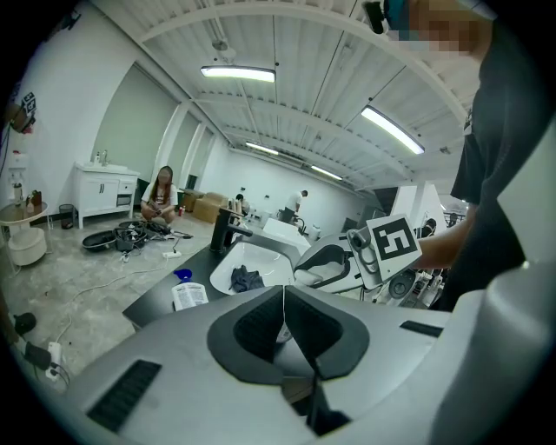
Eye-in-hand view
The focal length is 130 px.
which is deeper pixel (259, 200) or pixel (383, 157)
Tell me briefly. That's pixel (259, 200).
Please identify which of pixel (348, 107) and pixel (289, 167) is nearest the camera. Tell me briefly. Pixel (348, 107) sits closer.
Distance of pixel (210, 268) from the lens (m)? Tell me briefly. 0.39 meters.
